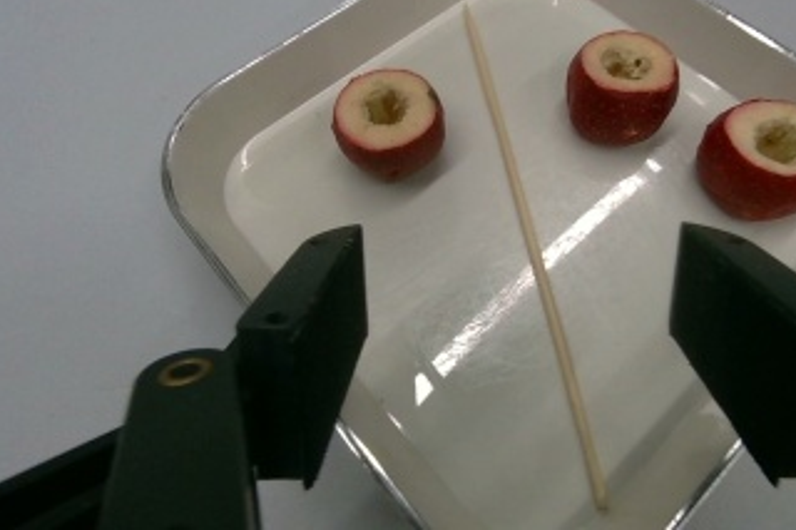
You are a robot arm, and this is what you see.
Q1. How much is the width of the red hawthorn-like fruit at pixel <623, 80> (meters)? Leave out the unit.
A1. 0.028

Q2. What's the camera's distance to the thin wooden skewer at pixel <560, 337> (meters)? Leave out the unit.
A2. 0.130

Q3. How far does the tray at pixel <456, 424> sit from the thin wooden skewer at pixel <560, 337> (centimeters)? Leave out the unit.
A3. 3.2

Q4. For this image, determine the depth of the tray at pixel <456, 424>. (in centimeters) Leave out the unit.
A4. 12.2

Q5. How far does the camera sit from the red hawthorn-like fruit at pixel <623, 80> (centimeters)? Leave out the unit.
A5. 13.9

